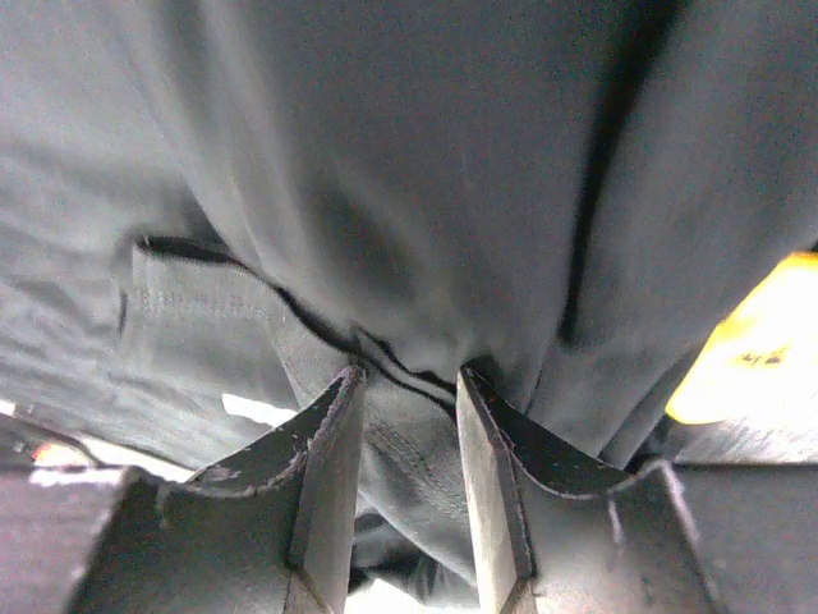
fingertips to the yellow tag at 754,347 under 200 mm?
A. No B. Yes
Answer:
B.
